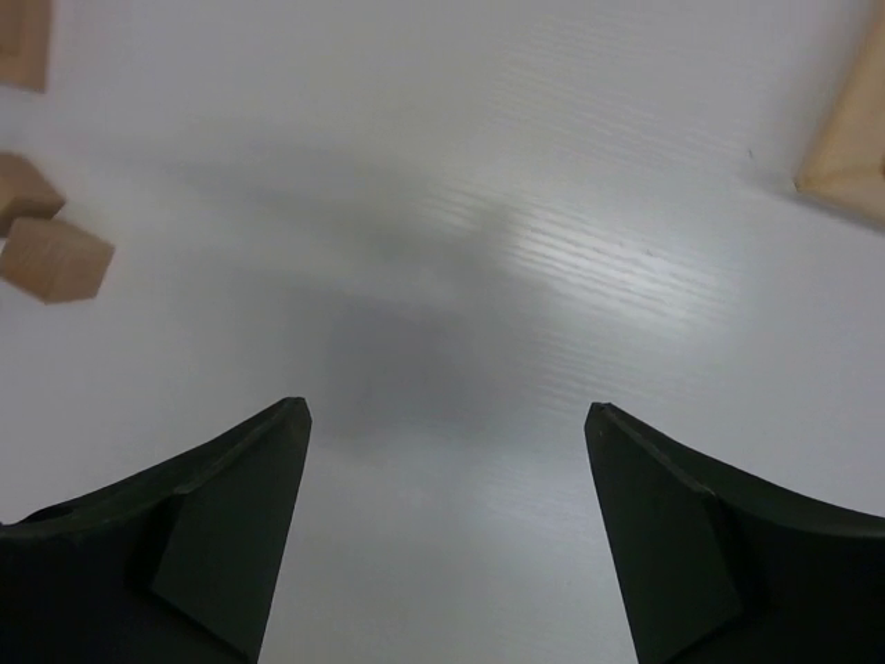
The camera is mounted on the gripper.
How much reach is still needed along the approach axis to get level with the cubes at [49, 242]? Approximately 11.2 centimeters
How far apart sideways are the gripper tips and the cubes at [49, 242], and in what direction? Left 17.8 centimeters
